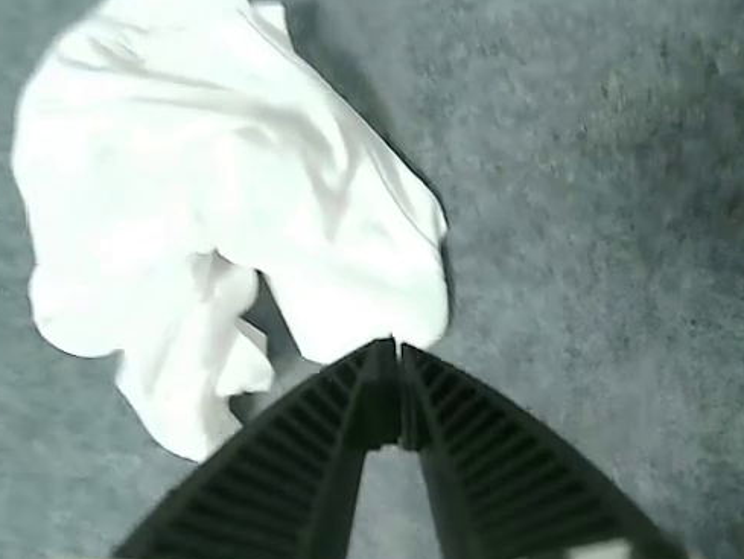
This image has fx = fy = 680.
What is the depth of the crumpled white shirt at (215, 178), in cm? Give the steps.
Actual size ~ 14.8 cm
Opposite edges: (33, 320), (331, 89)
Size in pixels = sqrt((331 - 33)**2 + (320 - 89)**2) = 377 px
Distance from the camera = focal length * actual size / size in pixels = 680 * 14.8 / 377 = 26.7 cm
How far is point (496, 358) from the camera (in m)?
0.28
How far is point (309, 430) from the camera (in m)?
0.10
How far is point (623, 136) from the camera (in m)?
0.28
